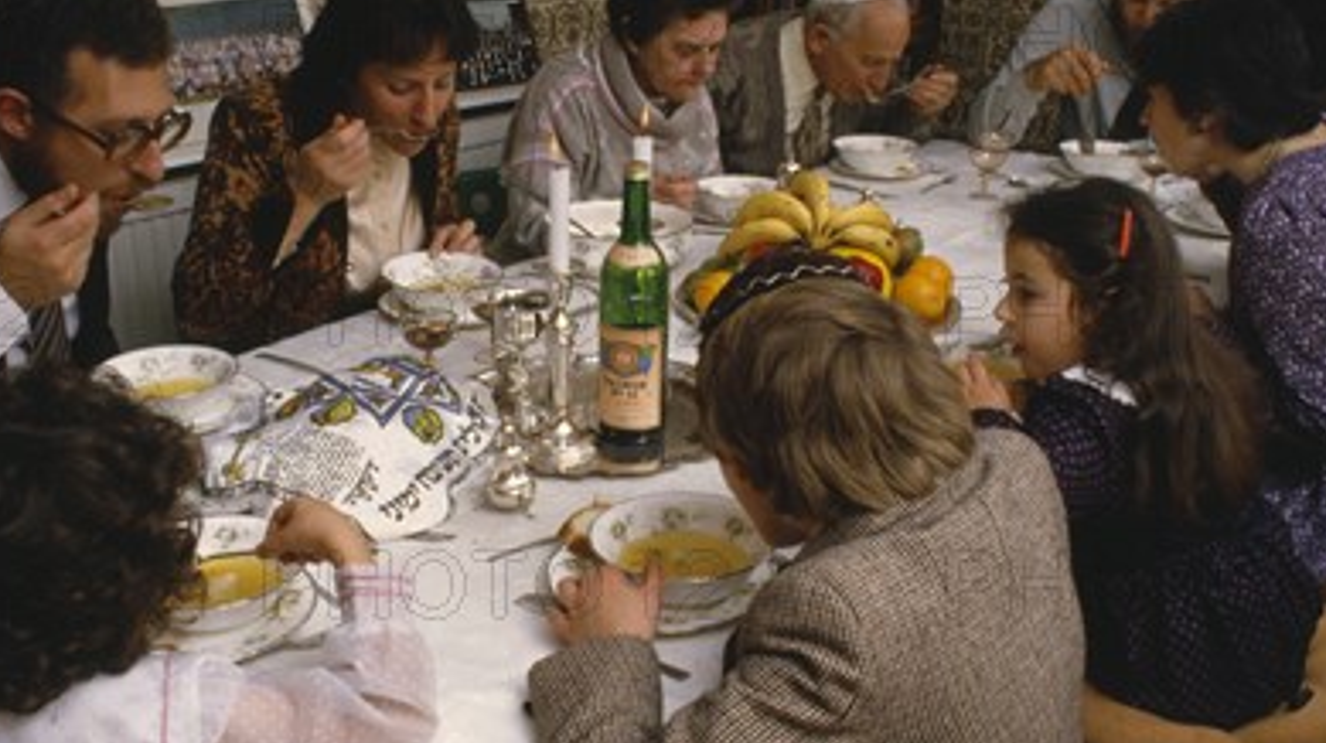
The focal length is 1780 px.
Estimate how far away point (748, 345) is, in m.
1.28
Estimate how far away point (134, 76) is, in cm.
182.0
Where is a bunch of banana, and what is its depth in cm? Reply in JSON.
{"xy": [812, 223], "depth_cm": 210.0}
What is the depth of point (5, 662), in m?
1.19
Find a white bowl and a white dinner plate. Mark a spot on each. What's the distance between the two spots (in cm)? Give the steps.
White bowl: at (683, 543), depth ≈ 151.5 cm
White dinner plate: at (669, 615), depth ≈ 141.4 cm
Gap in the image plane ≈ 5.1 cm
Depth gap = 151.5 − 141.4 = 10.1 cm
Distance = √(gap in the image plane² + depth gap²) = √(5.1² + 10.1²) = 11.3 cm
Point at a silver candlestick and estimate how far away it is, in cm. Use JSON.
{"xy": [560, 400], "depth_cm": 172.2}
